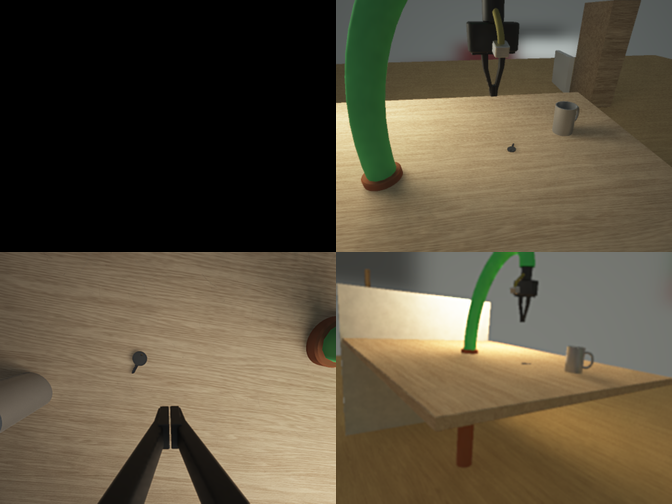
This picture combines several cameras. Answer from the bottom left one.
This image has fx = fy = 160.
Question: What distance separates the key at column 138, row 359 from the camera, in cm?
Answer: About 28.7 centimetres.

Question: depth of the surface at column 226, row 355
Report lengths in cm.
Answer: 29.2 centimetres, roughly.

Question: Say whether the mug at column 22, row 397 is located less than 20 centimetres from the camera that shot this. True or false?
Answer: false

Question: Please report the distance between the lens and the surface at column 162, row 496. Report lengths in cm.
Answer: About 38.8 centimetres.

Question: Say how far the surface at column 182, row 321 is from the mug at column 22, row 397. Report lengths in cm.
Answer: I get 28.1 centimetres.

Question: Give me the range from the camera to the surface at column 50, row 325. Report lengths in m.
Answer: I'd estimate 0.269 metres.

